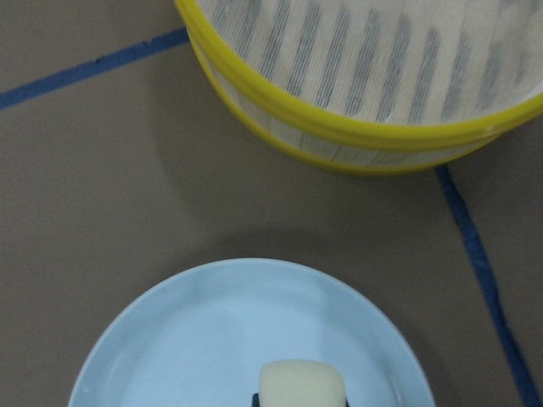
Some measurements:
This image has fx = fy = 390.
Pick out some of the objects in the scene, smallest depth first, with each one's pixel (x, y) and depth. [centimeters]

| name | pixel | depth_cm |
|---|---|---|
| yellow rimmed fabric basket | [368, 86] | 20.2 |
| light blue plate | [204, 336] | 21.2 |

